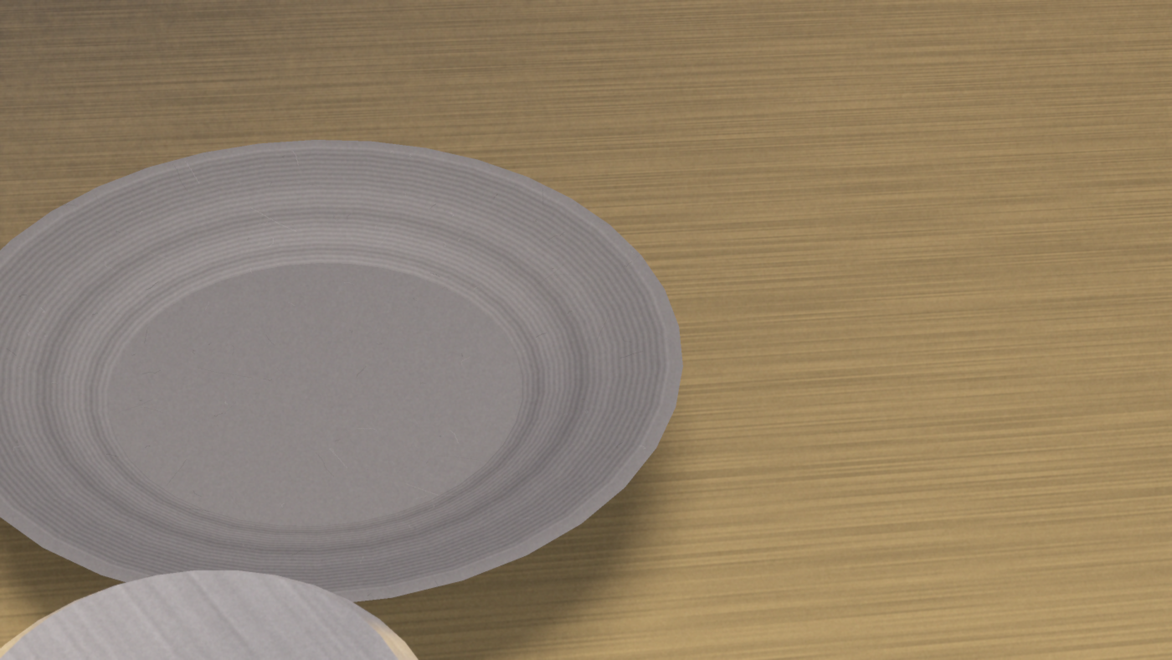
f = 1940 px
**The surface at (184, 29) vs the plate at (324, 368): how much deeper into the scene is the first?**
5.5 inches.

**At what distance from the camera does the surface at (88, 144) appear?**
22.6 inches.

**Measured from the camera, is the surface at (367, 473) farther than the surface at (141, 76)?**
No.

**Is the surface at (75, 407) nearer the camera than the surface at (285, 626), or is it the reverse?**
The surface at (285, 626).

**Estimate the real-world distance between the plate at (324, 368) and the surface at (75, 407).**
2.4 inches.

